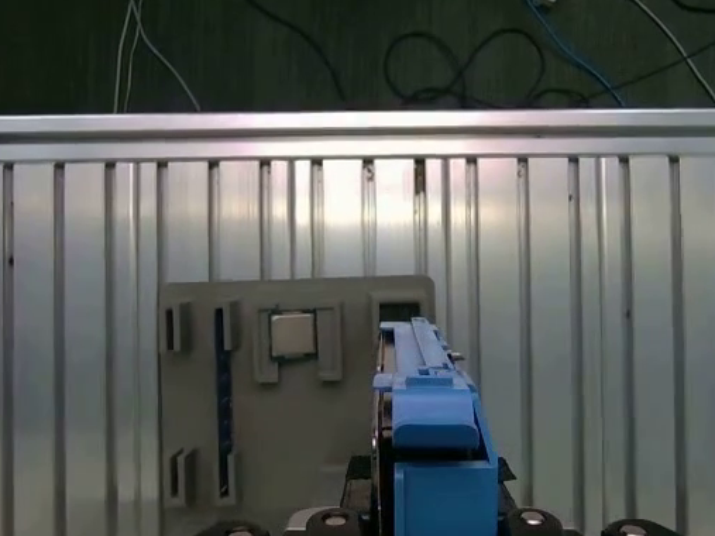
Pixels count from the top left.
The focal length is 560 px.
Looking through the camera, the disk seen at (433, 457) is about 11.5 cm away.
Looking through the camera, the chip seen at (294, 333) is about 41.6 cm away.
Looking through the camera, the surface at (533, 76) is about 127.2 cm away.
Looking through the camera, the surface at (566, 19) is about 126.9 cm away.
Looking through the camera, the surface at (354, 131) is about 43.8 cm away.
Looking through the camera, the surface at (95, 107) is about 132.0 cm away.
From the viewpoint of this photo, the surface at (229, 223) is 43.8 cm away.
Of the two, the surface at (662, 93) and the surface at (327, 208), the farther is the surface at (662, 93).
